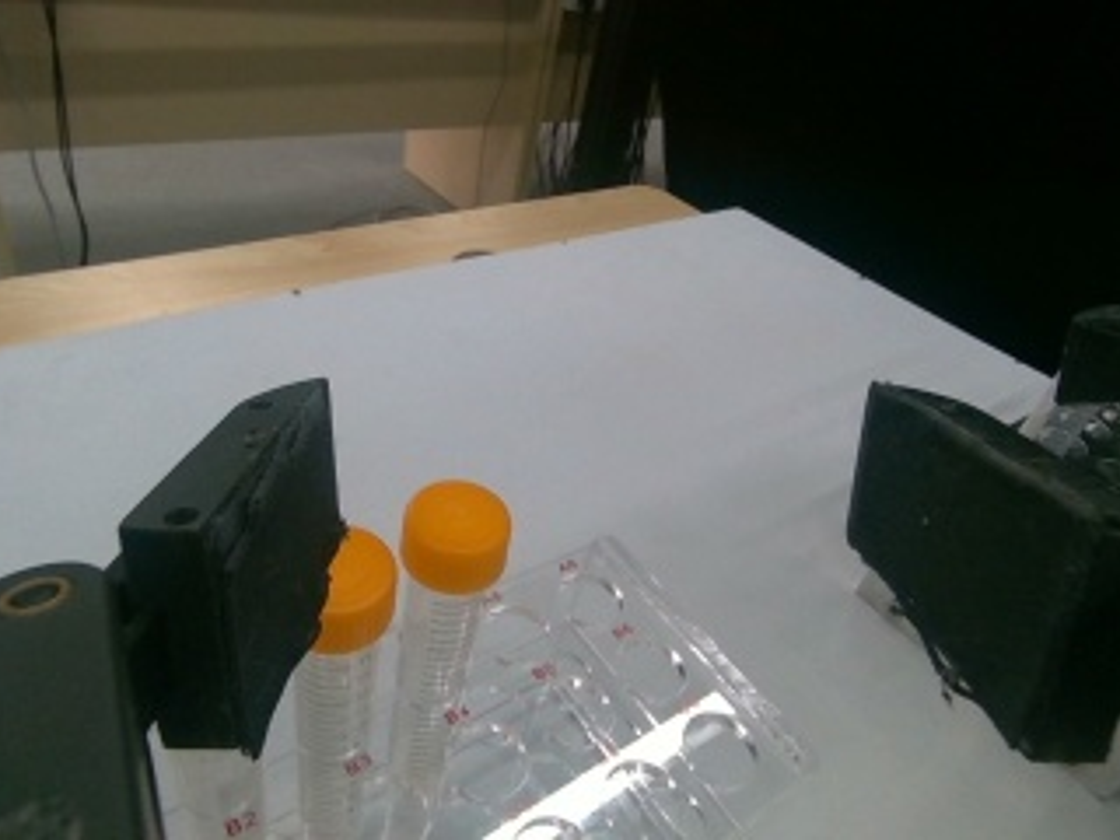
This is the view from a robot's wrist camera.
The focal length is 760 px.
Give the depth of the orange cap located at (x=460, y=523) relative to the camera. Round it. Reply in plain English.

In this image, the depth of the orange cap located at (x=460, y=523) is roughly 14 cm.

How much jaw opening does the orange cap located at (x=460, y=523) require? Round it. Reply in plain English.

The orange cap located at (x=460, y=523) is roughly 2 cm across.

